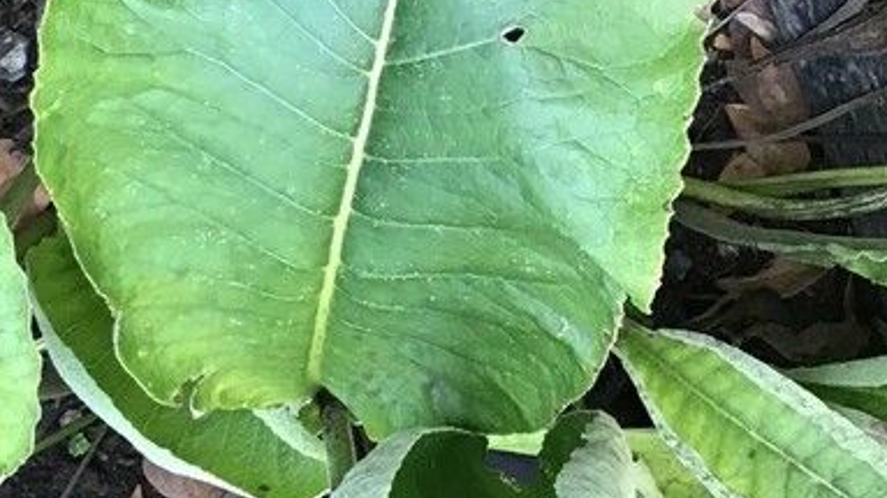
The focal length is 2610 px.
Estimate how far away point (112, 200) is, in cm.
71.2
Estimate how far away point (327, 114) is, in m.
0.712
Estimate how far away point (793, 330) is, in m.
0.906
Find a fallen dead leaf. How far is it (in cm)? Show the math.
Position in the image: (763, 112)
Endpoints: (751, 1), (770, 174)
Apparent size = √((770 − 751)² + (174 − 1)²) = 174 px
Physical size ≈ 6.1 cm
Depth = focal length × physical size ÷ apparent size = 2610 × 6.1 ÷ 174 = 91.5 cm
